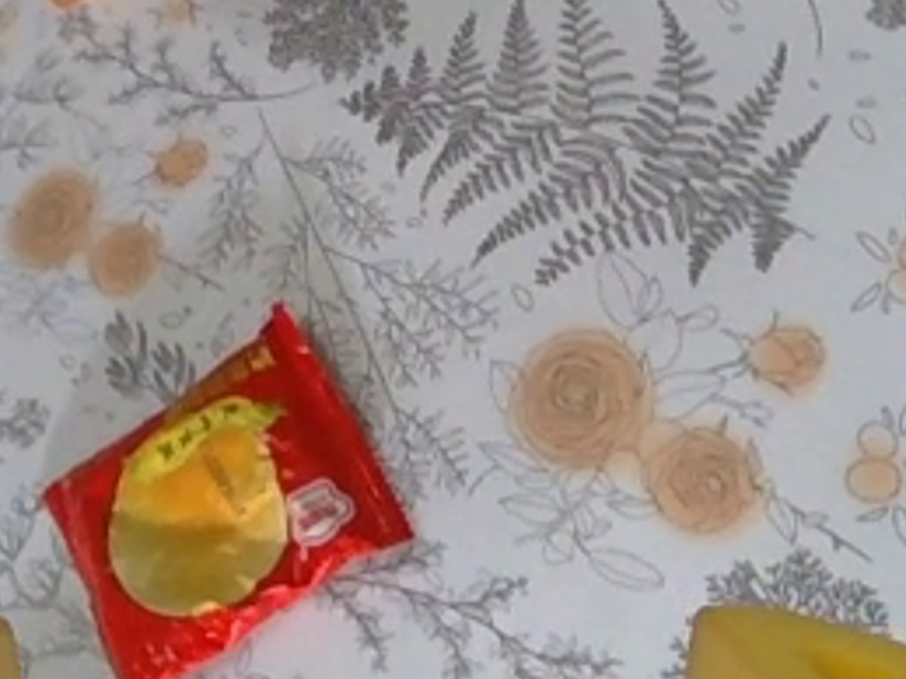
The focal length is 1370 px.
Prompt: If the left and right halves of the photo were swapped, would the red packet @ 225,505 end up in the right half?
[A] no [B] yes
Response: [B] yes

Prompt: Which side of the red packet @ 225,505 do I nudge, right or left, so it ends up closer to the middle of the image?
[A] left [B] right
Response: [A] left

